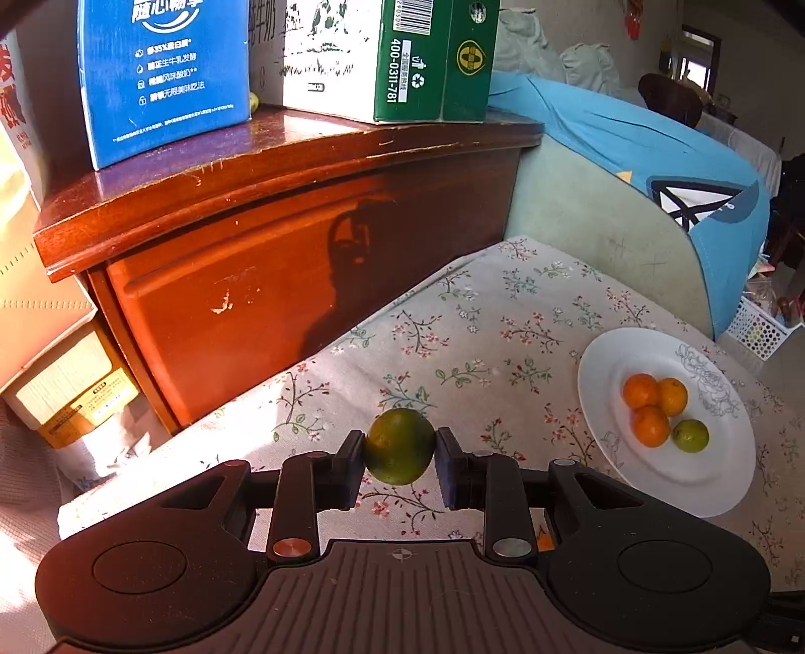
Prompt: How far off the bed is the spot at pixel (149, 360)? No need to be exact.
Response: ~58 mm

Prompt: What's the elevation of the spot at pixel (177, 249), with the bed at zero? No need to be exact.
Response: ~123 mm

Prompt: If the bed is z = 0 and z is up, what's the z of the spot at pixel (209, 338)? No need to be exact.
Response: ~54 mm

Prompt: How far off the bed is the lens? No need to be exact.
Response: ~222 mm

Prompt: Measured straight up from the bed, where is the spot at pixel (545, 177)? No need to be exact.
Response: ~89 mm

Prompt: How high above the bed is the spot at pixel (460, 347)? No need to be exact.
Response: ~0 mm

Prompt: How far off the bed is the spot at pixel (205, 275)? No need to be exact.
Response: ~99 mm

